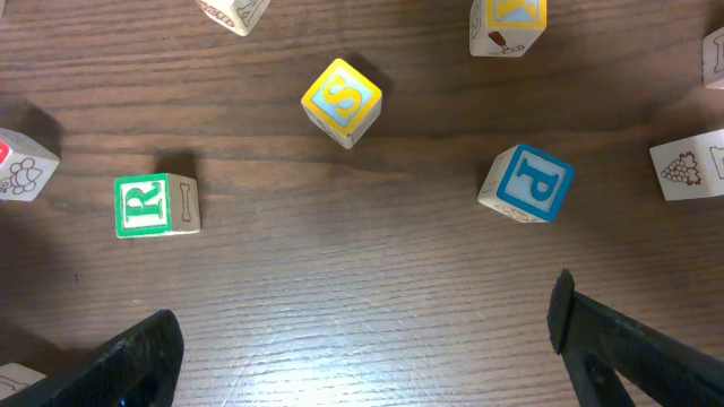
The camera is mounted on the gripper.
In this image, the cube at [156, 198] sits on the gripper's left.
Taken left-right from the claw, the yellow block at [514, 17] is located 77 mm right.
The forward distance from the fingertips along the gripper's pointing direction to the yellow block at [514, 17] is 132 mm.
The cube at [156, 198] is at a depth of 179 mm.
